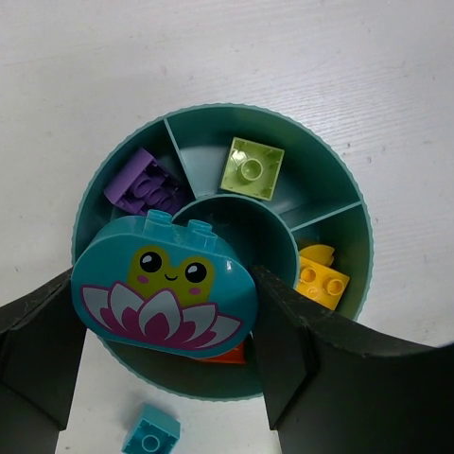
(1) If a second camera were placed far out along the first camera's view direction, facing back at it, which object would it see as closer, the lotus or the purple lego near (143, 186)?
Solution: The purple lego.
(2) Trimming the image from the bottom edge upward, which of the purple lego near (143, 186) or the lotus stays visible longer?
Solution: The purple lego.
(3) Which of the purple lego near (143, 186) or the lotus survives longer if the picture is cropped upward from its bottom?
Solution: The purple lego.
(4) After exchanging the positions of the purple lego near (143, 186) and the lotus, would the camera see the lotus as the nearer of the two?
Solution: No.
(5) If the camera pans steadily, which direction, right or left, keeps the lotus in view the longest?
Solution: Left.
